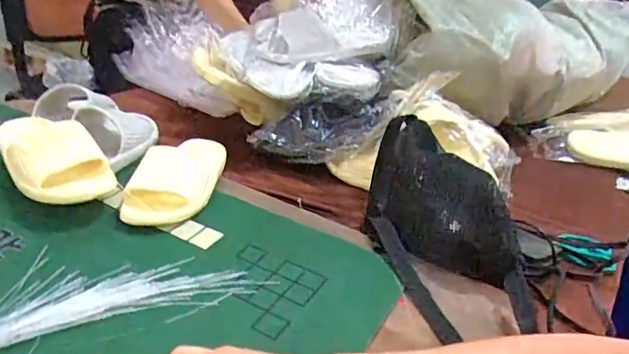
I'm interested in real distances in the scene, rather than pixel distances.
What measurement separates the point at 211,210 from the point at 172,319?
0.201 metres

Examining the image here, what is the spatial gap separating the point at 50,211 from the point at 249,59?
474 millimetres

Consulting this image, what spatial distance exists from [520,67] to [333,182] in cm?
52.8

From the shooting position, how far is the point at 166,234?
0.662 m

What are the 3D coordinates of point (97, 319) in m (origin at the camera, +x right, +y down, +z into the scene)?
(-0.219, 0.144, 0.519)

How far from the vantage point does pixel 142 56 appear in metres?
1.191

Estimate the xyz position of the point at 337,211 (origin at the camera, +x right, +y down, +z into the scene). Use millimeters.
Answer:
(35, 51, 766)

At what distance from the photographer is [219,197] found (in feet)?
2.412

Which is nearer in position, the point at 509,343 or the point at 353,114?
the point at 509,343

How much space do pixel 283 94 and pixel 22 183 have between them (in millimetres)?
408

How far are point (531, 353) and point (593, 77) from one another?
3.628 feet

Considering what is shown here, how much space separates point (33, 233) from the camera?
63.3cm

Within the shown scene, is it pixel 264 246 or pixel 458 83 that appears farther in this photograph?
pixel 458 83

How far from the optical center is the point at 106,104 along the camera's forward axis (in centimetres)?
92.7

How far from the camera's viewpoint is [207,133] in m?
1.020

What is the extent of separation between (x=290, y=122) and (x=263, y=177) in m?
0.108

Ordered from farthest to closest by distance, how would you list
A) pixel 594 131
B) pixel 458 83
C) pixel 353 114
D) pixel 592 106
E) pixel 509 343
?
pixel 592 106 → pixel 594 131 → pixel 458 83 → pixel 353 114 → pixel 509 343

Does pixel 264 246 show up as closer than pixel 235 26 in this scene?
Yes

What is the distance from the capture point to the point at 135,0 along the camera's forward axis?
1.274 meters

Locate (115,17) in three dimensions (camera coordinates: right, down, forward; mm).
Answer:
(-481, -384, 1237)

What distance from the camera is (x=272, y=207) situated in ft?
2.435

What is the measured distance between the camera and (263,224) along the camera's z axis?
695mm

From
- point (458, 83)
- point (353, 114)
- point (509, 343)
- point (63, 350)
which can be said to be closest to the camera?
point (509, 343)
